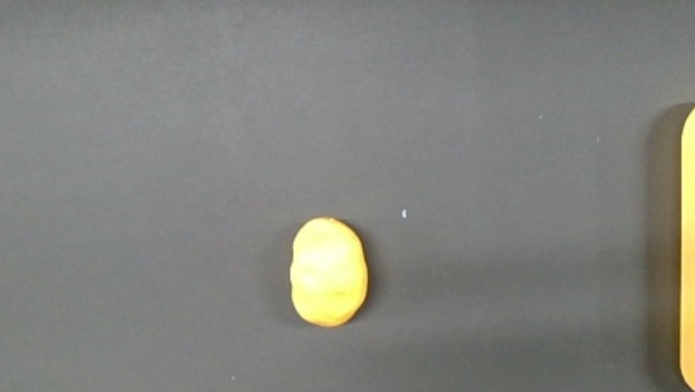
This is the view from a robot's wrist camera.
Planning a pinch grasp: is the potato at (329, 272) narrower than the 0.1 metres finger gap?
Yep.
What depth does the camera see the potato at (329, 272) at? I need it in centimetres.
53.7 centimetres.
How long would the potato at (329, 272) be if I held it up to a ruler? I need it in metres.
0.093 metres.
